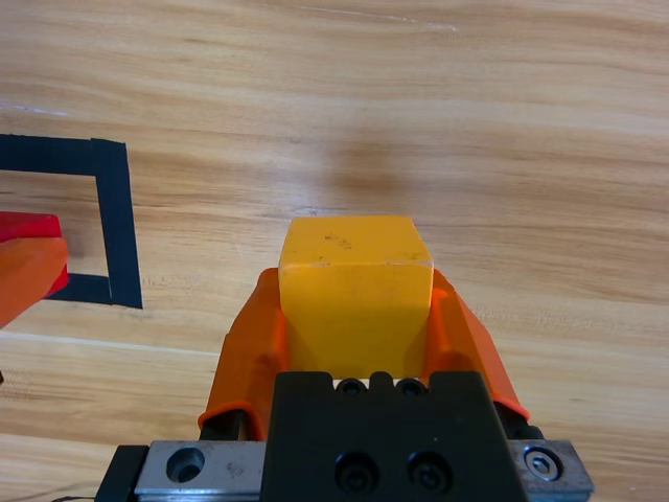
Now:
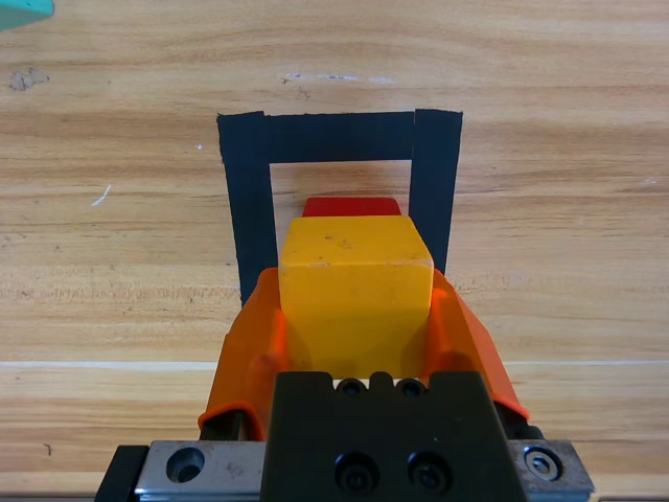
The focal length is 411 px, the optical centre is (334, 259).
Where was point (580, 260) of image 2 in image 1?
[243, 270]
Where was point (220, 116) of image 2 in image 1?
out of view
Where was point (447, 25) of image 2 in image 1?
[101, 79]
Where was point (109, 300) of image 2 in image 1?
out of view
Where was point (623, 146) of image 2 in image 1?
[252, 180]
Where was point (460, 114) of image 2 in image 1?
[124, 144]
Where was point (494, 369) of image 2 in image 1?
on the gripper
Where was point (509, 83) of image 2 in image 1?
[155, 124]
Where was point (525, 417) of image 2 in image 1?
on the gripper
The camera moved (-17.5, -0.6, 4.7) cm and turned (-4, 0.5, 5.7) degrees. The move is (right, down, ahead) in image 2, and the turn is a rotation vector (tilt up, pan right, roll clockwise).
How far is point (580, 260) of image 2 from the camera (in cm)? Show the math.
In image 1: (243, 270)
Lens distortion: small
Corrected for the turn = (243, 270) rotated by (4, -0.5, -5.7) degrees = (239, 251)
Parallax in x = 239 - 580 = -341 px
Pixels from centre = 239 - 334 = -95 px
Depth = (focal length × move right - pixels from centre × move ahead) / parallax = (411 × (-17.5) - (-95) × 4.7) / (-341) = (-7192.5 - (-446.5)) / (-341) = -6746 / (-341) = 19.8 cm
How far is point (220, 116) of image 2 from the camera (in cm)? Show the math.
In image 1: out of view, so can't triangulate
Estimated depth ≈ 17.1 cm
